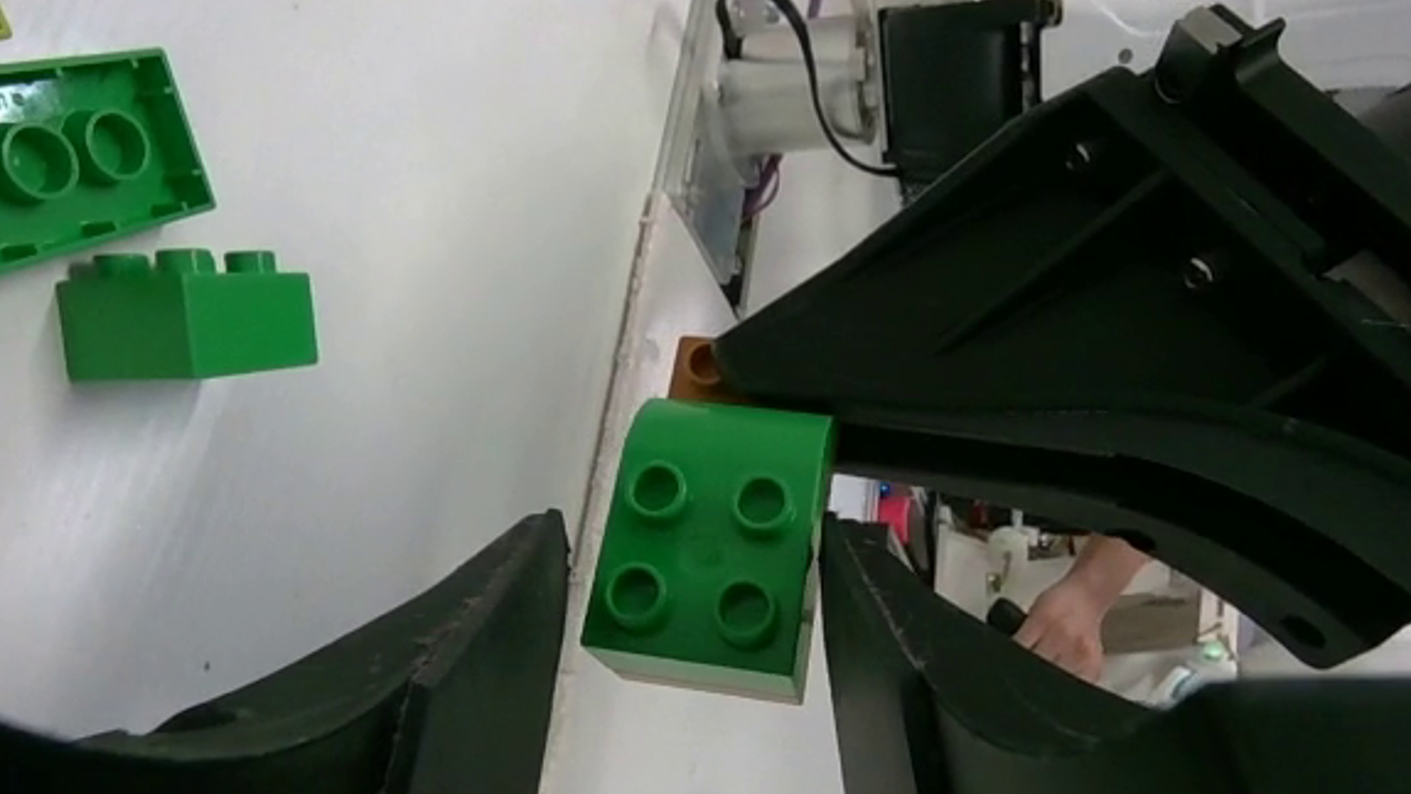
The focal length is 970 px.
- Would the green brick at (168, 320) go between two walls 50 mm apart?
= yes
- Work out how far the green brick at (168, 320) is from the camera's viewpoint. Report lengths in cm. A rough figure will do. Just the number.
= 17
